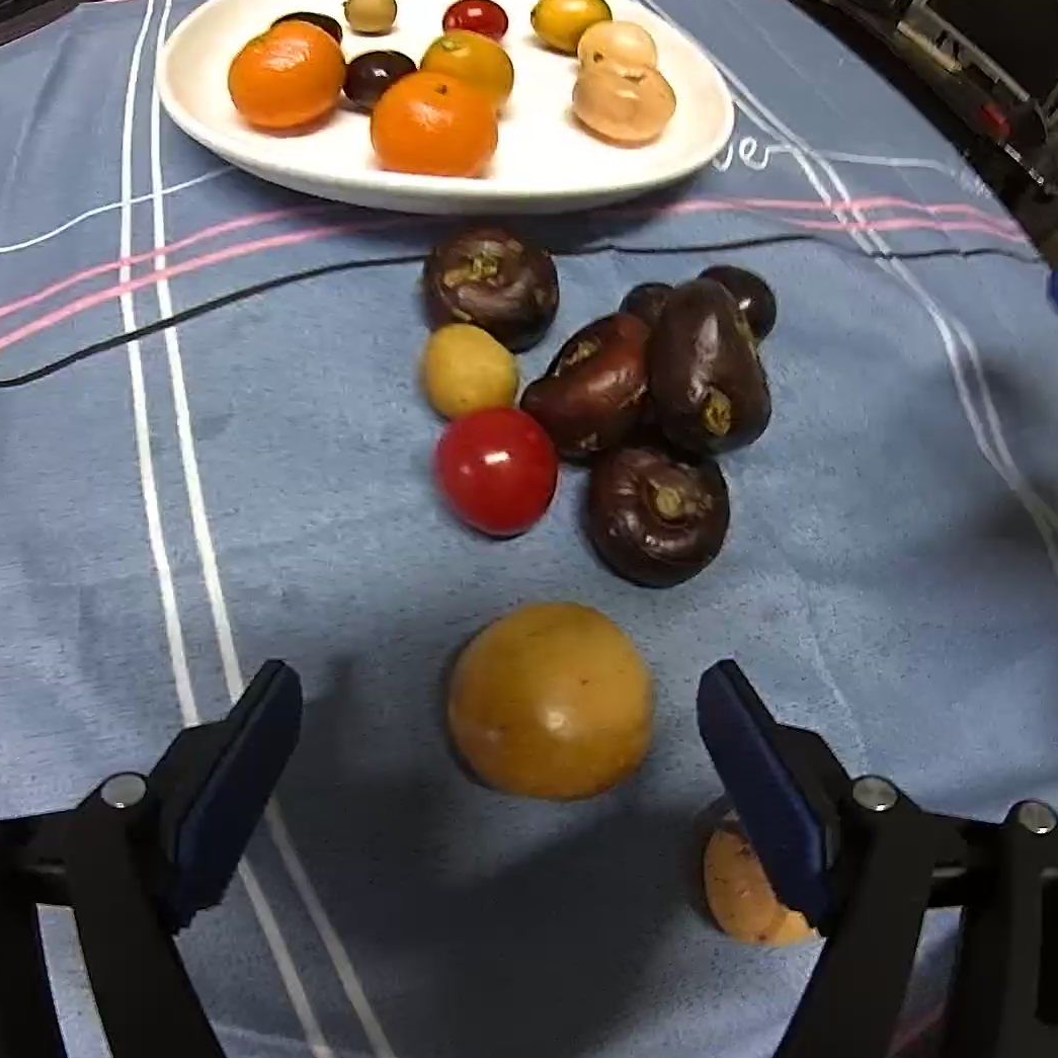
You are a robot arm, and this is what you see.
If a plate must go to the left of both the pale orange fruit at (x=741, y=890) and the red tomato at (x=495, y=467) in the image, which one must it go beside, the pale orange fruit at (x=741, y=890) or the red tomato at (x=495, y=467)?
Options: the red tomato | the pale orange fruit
the red tomato
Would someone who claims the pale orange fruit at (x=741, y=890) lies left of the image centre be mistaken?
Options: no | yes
yes
